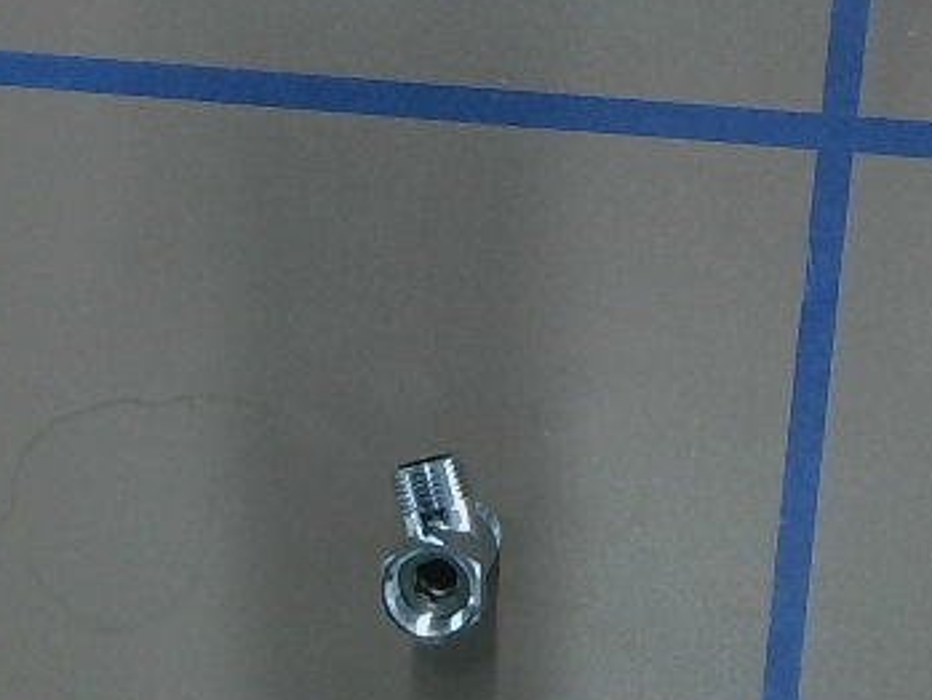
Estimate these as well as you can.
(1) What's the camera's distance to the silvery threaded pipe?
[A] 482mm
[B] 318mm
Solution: [B] 318mm
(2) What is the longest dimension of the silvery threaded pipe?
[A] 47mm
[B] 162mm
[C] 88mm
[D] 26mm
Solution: [A] 47mm
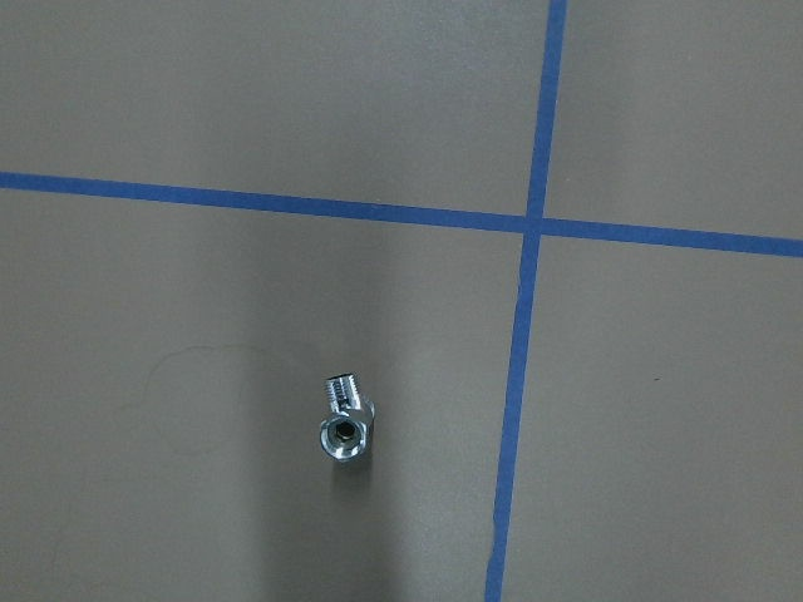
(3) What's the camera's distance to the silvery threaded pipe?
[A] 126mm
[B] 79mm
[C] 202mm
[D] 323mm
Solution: [D] 323mm
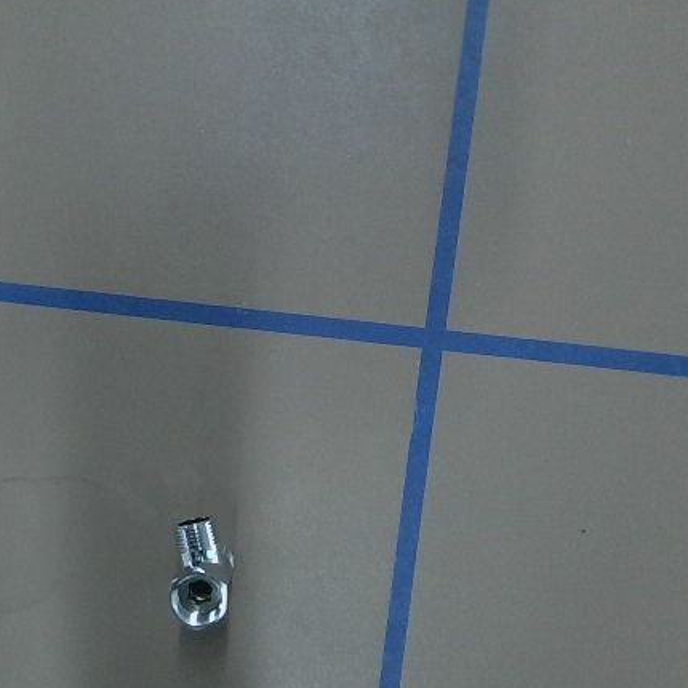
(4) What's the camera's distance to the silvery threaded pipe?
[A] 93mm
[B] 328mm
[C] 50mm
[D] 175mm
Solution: [B] 328mm
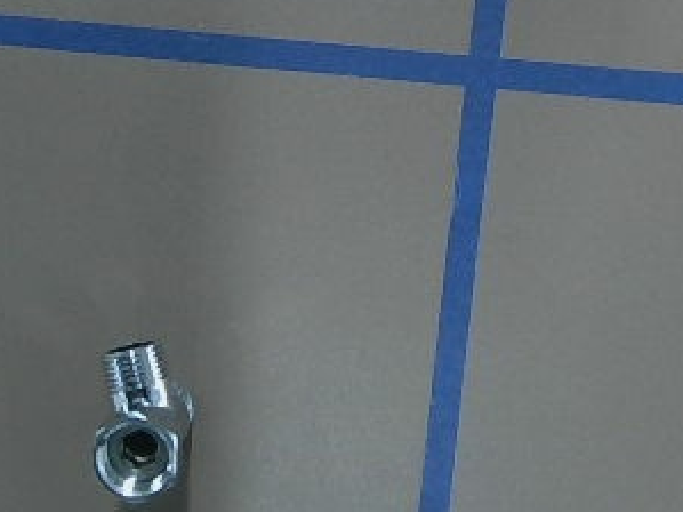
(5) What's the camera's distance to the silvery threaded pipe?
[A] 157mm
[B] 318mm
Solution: [B] 318mm
